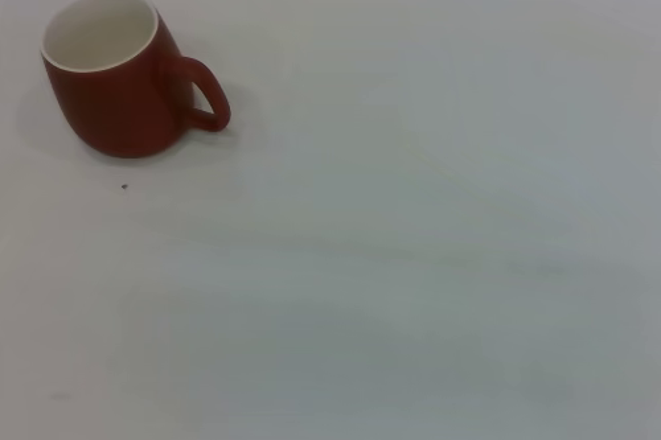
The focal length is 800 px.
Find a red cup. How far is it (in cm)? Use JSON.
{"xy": [120, 75], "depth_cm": 52.5}
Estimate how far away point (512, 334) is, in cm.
52.3
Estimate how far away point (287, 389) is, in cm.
51.0
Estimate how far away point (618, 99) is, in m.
0.618
